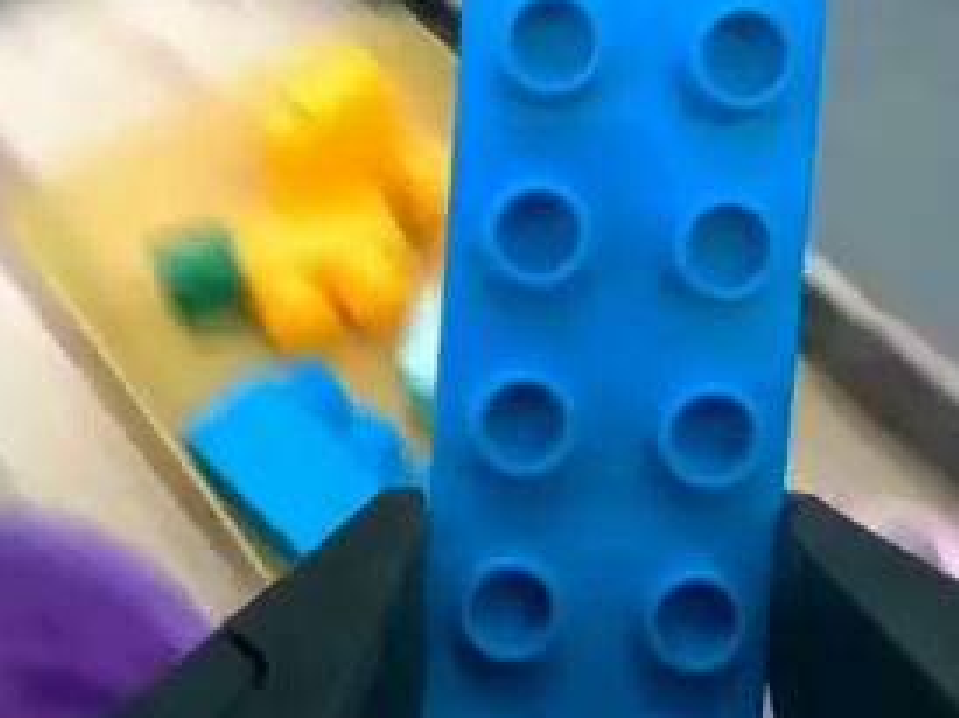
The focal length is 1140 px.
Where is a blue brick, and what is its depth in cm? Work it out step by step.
Pixel: (635, 64)
Edges: (436, 460), (782, 487)
Span in pixels = sqrt((782 - 436)^2 + (487 - 460)^2) = 347 px
True span: about 3.0 cm
Depth = focal length * true span / span in pixels = 1140 * 3.0 / 347 = 9.9 cm
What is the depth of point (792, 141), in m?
0.096
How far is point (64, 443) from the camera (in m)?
0.444
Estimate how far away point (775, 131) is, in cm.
9.7
